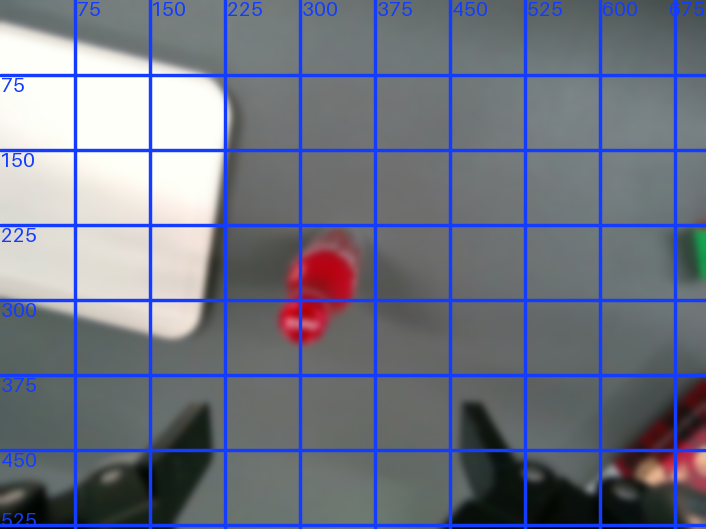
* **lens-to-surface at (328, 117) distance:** 395 mm
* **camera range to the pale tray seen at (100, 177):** 418 mm
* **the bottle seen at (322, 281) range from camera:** 286 mm
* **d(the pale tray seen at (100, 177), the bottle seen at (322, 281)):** 284 mm
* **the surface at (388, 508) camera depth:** 512 mm
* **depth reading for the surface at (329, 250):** 319 mm
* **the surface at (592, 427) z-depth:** 470 mm
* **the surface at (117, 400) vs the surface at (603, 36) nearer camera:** the surface at (603, 36)
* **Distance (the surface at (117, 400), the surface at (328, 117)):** 399 mm
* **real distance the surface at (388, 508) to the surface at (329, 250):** 367 mm
